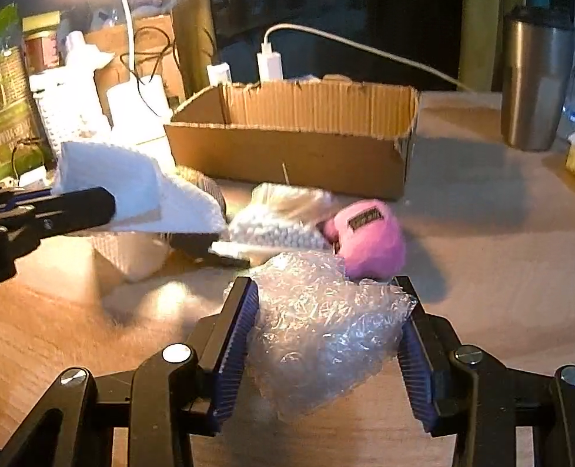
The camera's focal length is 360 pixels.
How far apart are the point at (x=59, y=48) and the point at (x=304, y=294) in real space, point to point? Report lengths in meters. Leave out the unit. 0.544
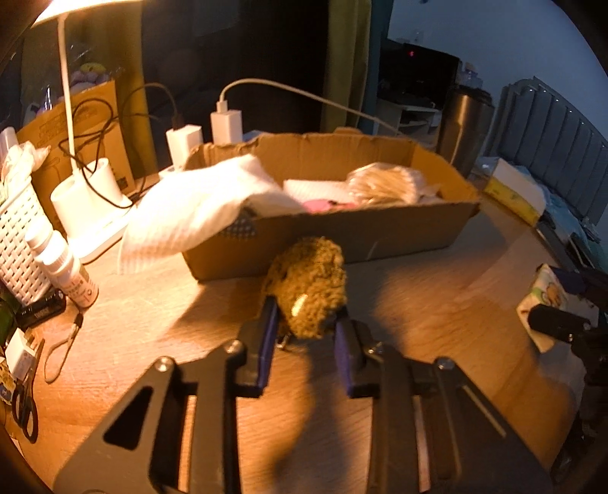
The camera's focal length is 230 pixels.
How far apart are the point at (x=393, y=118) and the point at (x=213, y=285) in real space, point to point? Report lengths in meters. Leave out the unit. 1.147
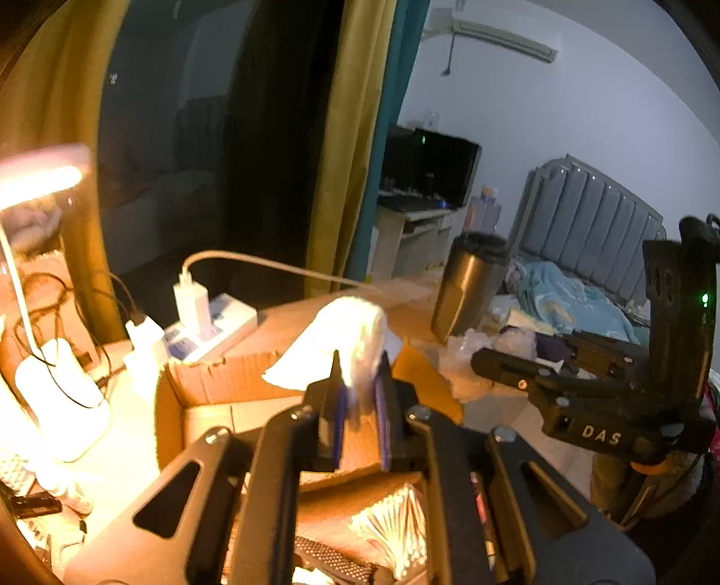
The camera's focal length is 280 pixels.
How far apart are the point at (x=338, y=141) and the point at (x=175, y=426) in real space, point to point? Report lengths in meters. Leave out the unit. 0.800
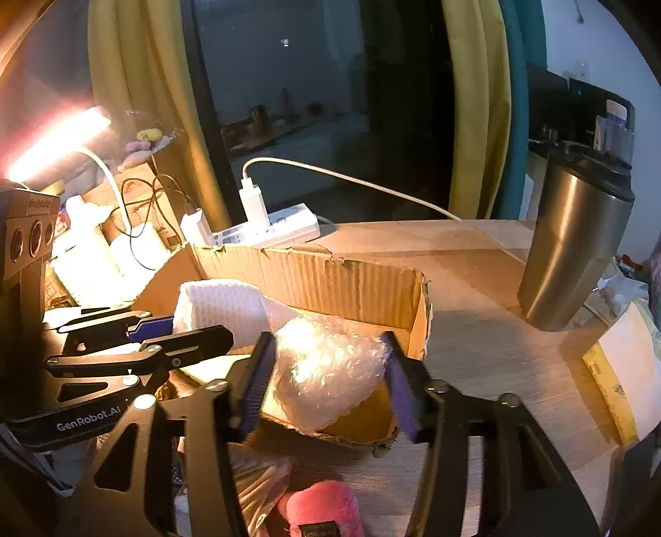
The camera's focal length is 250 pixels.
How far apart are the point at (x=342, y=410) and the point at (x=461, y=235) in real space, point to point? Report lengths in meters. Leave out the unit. 0.300
